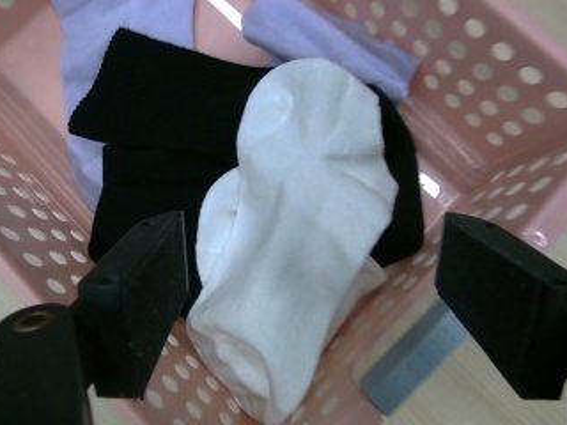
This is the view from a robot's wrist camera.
Is the white sock seen at (295, 232) nearer the camera than pixel (206, 107), or is it the reverse?
=> white sock seen at (295, 232)
Is pixel (215, 169) nearer the camera than pixel (130, 277), or is it the reverse?
=> pixel (130, 277)
Is pixel (385, 323) nearer the camera than the black sock seen at (144, 133), or is it the reverse?
=> pixel (385, 323)
Is pixel (332, 254) nearer the camera than pixel (137, 29), or is it the reverse?
=> pixel (332, 254)
How far is pixel (268, 273) from where the picture was taken, in centimetres? Digits only.
=> 16.2
